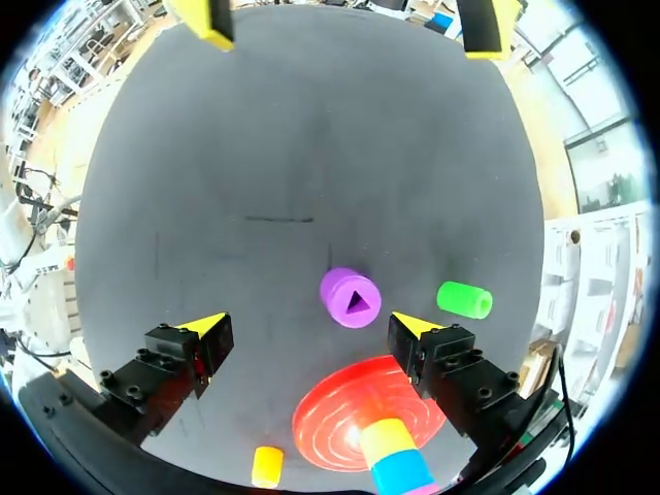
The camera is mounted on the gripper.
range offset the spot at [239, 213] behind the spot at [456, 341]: 11 cm
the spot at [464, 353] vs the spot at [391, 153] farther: The spot at [391, 153]
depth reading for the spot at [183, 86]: 17 cm
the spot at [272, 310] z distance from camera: 17 cm
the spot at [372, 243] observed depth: 17 cm
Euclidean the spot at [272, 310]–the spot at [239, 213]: 8 cm
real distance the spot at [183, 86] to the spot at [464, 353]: 33 cm
